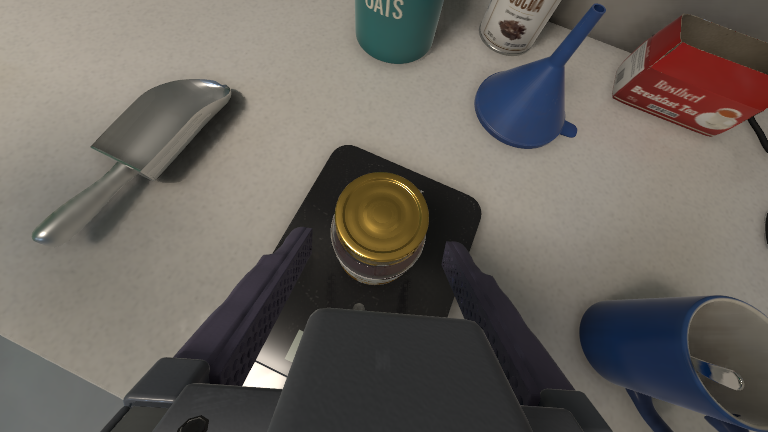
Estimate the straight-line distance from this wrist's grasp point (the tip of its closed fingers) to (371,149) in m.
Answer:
0.173

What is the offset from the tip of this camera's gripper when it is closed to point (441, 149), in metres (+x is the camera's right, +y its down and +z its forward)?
(0.071, -0.097, 0.151)

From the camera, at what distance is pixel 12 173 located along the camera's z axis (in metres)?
0.271

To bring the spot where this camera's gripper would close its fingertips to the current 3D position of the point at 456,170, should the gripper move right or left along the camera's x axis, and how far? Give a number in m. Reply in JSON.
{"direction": "right", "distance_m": 0.087}

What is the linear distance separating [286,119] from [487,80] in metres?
0.253

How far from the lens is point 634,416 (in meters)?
0.246

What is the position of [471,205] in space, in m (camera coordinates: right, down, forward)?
(0.090, -0.011, 0.279)

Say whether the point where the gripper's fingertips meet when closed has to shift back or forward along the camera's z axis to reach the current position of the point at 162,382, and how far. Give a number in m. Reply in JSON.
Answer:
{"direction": "back", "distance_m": 0.106}

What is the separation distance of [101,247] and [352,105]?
0.290 metres

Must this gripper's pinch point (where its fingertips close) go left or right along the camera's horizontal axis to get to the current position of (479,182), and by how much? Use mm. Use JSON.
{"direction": "right", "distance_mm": 112}

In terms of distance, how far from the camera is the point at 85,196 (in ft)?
0.778

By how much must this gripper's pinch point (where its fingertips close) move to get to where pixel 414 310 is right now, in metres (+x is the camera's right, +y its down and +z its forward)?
(0.031, 0.066, 0.075)

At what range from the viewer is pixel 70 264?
249mm

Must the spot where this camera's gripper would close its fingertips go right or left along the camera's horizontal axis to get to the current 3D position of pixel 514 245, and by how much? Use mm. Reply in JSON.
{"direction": "right", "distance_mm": 142}

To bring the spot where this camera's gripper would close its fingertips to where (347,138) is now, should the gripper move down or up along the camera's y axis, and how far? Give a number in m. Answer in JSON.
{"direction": "up", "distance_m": 0.109}

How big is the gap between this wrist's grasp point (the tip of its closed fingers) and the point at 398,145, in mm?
181

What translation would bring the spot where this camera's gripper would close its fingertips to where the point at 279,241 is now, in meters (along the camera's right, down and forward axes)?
(-0.094, 0.005, 0.086)

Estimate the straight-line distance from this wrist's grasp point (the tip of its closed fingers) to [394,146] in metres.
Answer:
0.179

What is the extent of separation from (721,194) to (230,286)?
0.567 metres

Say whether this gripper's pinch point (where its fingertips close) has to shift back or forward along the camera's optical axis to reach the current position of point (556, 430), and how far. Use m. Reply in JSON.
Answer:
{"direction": "back", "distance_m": 0.114}
